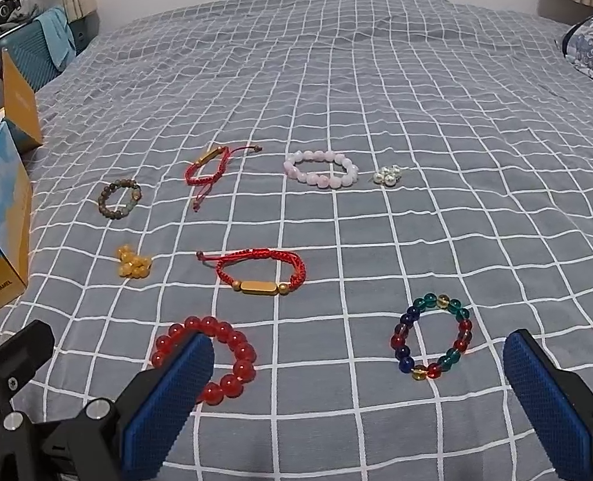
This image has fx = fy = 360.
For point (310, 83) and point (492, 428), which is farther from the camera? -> point (310, 83)
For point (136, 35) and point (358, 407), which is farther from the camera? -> point (136, 35)
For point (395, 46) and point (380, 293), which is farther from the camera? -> point (395, 46)
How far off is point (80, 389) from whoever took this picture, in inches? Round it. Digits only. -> 9
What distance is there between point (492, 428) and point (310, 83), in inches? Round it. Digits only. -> 23
